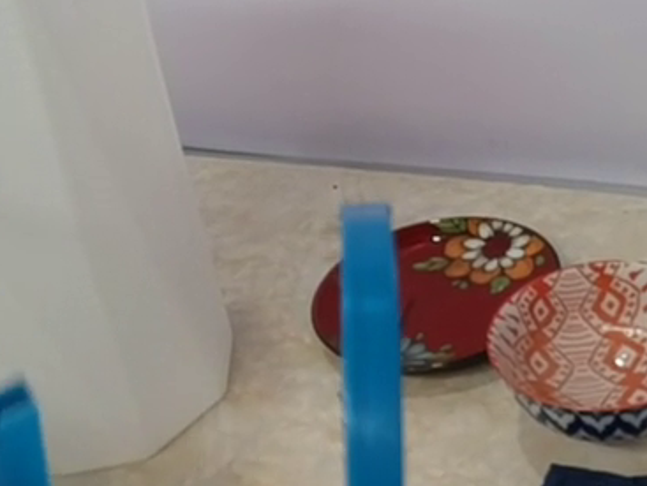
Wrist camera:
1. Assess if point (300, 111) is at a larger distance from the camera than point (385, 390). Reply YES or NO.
YES
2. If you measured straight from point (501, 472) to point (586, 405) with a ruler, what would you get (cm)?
That's roughly 5.6cm.
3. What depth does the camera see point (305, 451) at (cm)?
49.2cm.
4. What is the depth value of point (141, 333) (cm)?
Looks like 48.8cm.
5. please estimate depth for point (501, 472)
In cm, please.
Close to 44.0cm.
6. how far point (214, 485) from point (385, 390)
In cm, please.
I get 36.9cm.
